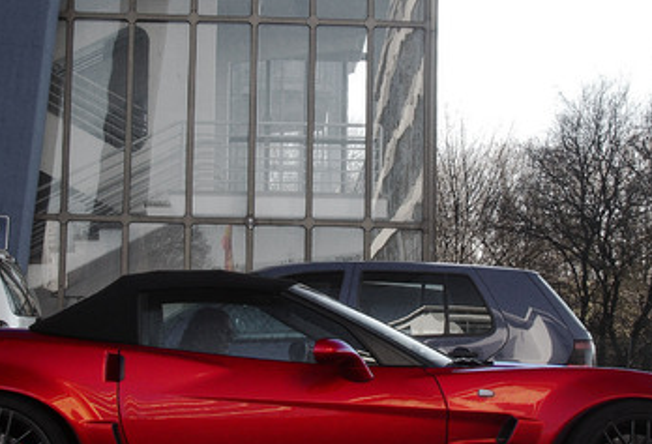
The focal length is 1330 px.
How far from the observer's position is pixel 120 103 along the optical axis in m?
20.6

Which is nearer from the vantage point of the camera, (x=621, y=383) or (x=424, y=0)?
(x=621, y=383)

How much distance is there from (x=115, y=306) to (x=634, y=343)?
3783 centimetres

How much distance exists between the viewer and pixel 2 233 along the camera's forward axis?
19.1 metres

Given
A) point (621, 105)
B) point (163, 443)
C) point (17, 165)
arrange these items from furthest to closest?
point (621, 105), point (17, 165), point (163, 443)

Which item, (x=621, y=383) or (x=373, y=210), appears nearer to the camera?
(x=621, y=383)

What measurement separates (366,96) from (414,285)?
36.9 ft

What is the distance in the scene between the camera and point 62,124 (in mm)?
20381

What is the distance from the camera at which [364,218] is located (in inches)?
799

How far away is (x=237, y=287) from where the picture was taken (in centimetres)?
590

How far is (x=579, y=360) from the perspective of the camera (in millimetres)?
9034

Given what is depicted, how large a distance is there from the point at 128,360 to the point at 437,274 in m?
4.29

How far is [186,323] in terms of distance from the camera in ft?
19.0

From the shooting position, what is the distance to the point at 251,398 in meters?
5.55

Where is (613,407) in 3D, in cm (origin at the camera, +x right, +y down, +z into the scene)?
(124, 80, 570)

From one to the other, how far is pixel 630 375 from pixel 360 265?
163 inches

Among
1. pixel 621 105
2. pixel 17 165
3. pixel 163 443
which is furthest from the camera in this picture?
pixel 621 105

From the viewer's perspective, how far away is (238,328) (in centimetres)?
580

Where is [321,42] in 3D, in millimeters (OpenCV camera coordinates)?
(-74, -2822, 20721)

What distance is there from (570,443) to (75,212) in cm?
1543

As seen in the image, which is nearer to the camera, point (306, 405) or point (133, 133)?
point (306, 405)

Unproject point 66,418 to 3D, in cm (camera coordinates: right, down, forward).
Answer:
(-107, 81, 553)

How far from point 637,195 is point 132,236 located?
26708 mm
